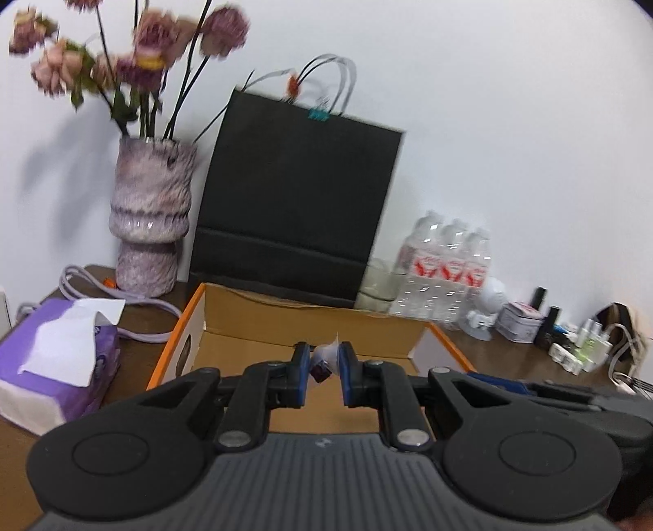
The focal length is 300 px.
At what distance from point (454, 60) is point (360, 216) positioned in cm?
39.4

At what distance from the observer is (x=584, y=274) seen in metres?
0.702

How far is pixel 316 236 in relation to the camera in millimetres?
421

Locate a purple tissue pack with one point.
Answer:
(57, 360)

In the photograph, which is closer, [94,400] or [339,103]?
[94,400]

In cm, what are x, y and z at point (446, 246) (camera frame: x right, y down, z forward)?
(23.1, -5.4, 54.6)

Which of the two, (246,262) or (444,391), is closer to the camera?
(444,391)

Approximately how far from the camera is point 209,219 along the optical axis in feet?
1.263

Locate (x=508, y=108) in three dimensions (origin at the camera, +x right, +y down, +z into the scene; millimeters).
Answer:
(394, -355, 496)

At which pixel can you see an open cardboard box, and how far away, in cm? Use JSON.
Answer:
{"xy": [253, 315], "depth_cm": 38.3}

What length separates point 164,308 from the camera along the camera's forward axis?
0.391 meters

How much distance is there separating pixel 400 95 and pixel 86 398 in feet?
1.996

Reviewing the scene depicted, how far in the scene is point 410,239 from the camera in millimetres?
556

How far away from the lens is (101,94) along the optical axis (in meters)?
0.263

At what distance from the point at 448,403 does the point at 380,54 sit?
55.8 cm

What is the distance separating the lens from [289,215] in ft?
1.336

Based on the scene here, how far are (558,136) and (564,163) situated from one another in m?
0.074

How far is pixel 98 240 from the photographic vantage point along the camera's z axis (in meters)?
0.462

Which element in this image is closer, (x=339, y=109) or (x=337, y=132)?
(x=337, y=132)
